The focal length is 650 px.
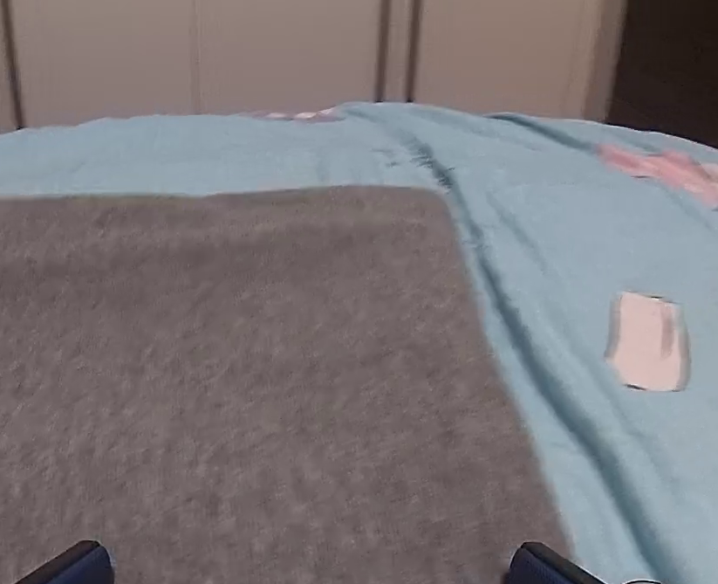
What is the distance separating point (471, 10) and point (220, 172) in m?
1.25

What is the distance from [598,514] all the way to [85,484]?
6.90 inches

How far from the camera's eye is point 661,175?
526 mm

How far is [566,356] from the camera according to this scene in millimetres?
291

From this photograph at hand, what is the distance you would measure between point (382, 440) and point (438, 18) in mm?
1507

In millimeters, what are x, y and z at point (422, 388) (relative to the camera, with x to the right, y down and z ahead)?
(21, 32, 217)

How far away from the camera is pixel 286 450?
19.8cm

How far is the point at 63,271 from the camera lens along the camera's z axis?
0.948 feet

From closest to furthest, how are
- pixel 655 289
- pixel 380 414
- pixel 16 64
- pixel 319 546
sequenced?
1. pixel 319 546
2. pixel 380 414
3. pixel 655 289
4. pixel 16 64

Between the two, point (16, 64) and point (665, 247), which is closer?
point (665, 247)

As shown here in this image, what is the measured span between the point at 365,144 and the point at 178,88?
1.11 metres

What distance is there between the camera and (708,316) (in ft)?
1.09

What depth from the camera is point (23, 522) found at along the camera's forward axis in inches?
6.61

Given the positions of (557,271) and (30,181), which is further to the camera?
(30,181)

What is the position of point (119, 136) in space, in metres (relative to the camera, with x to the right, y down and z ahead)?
(-0.227, -0.157, 0.594)

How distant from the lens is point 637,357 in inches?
11.66

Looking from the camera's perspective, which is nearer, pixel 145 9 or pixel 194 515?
pixel 194 515

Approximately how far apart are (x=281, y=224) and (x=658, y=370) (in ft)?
0.63

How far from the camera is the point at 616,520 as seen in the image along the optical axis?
21.4 centimetres

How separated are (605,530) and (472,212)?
23.9 centimetres

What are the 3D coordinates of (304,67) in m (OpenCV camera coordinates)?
(-0.122, -0.548, 1.528)

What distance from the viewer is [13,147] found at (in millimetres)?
585

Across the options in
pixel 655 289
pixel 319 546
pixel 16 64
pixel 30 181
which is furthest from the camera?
pixel 16 64
